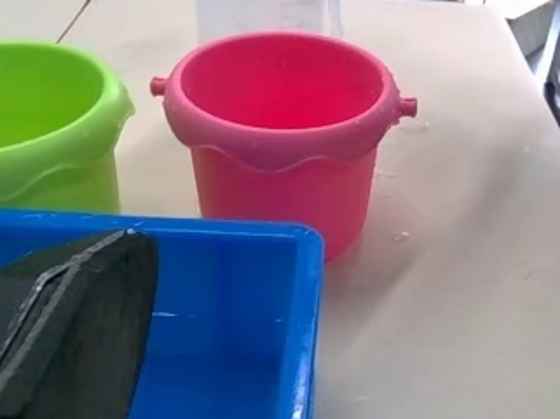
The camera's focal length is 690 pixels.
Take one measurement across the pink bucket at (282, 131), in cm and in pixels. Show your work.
Physical size ≈ 11.9 cm
Edges: (153, 86), (373, 163)
Size in the image = √((373 − 153)² + (163 − 86)²) = 233 px
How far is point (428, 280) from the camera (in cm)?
38.6
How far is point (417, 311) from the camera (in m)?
0.36
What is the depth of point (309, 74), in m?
0.40
